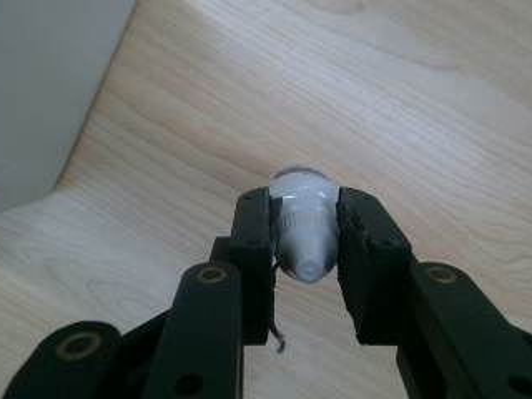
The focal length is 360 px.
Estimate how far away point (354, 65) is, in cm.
20.1
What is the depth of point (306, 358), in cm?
23.5
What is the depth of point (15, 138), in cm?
15.5
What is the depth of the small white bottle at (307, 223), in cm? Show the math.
Physical size ≈ 1.6 cm
Endpoints: (276, 223), (336, 223)
Apparent size = 336 − 276 = 60 px
Distance from the camera = focal length × physical size ÷ apparent size = 360 × 1.6 ÷ 60 = 9.6 cm
